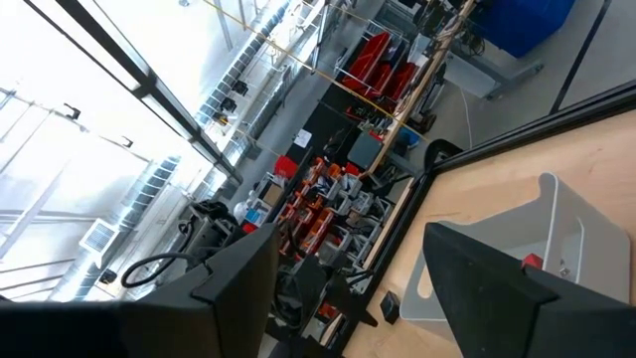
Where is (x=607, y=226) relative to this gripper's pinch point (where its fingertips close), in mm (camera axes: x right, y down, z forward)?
(221, 17, 146)

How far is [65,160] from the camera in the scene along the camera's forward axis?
9.563 feet

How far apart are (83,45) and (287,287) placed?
75.53 inches

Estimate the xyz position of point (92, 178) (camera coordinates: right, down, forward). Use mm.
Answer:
(-2429, -36, 3418)

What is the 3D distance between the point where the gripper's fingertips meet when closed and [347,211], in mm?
2379

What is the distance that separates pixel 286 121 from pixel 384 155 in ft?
8.133

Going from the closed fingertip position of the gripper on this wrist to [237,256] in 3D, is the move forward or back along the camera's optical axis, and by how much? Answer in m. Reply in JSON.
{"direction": "back", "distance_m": 0.031}

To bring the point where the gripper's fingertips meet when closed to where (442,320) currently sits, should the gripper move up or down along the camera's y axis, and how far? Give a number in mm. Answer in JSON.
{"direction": "down", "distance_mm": 111}

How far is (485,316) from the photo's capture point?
7.2 cm

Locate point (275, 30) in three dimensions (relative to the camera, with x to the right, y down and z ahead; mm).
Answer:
(-623, -2164, 4576)

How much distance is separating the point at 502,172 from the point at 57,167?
3618mm

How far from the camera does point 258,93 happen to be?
450.8 centimetres

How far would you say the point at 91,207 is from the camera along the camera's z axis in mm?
3627

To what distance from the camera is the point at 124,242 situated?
4094mm

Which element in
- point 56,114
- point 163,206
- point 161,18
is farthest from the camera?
point 163,206

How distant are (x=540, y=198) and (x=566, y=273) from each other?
0.095m

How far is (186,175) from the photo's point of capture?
4.332 meters

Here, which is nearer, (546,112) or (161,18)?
(546,112)

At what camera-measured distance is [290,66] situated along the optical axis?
460.8 centimetres

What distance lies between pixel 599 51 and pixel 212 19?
3.472 meters

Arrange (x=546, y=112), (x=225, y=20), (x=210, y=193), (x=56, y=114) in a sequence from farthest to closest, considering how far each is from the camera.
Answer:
1. (x=210, y=193)
2. (x=225, y=20)
3. (x=56, y=114)
4. (x=546, y=112)

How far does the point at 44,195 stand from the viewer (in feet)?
9.164

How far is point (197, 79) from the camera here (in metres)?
3.842

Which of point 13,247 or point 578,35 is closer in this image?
point 578,35

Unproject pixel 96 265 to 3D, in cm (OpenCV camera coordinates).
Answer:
(-260.4, 97.2, 372.6)

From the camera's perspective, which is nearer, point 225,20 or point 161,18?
point 161,18

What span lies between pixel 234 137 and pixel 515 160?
14.065 ft
